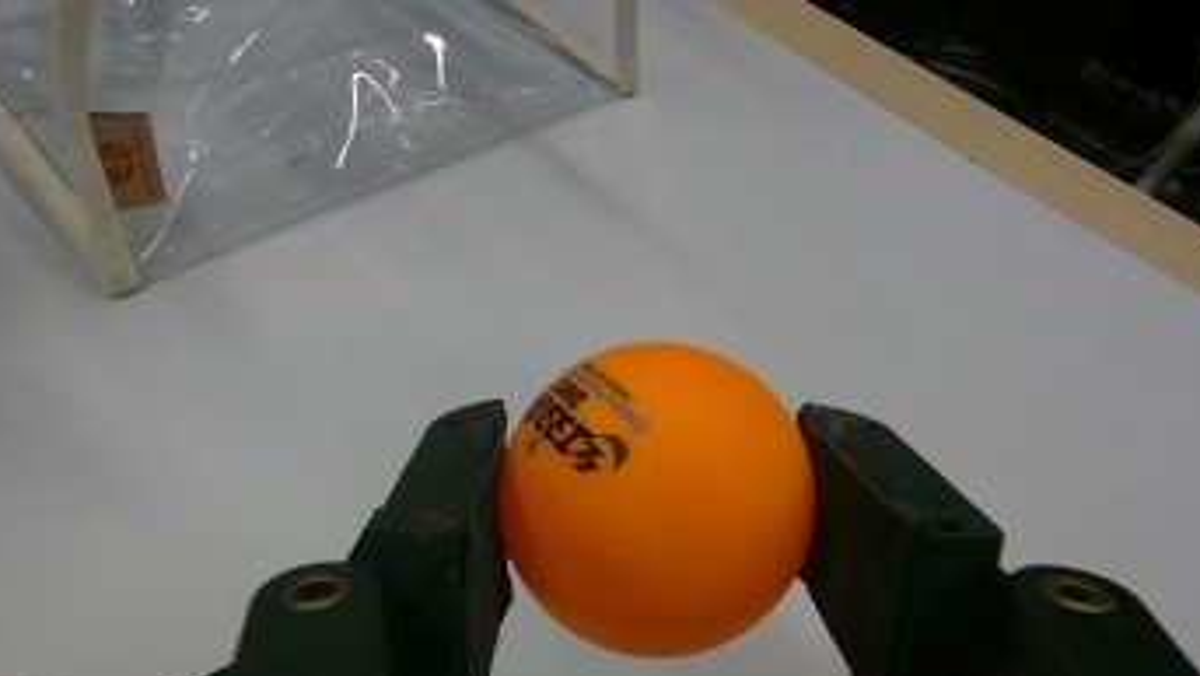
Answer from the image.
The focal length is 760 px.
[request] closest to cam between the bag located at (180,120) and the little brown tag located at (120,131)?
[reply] the little brown tag
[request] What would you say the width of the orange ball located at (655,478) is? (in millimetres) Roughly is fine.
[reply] 34 mm
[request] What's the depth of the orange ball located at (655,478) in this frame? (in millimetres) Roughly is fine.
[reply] 75 mm
